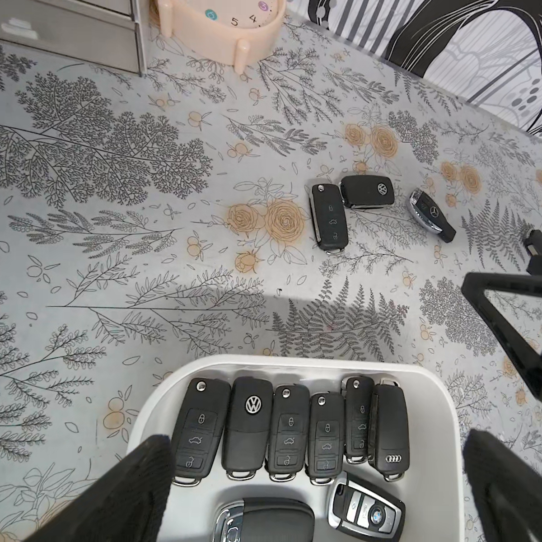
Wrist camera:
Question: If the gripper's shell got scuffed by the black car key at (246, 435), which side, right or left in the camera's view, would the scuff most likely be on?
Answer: Left.

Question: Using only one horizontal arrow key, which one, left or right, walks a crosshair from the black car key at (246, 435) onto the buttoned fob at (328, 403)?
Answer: Right.

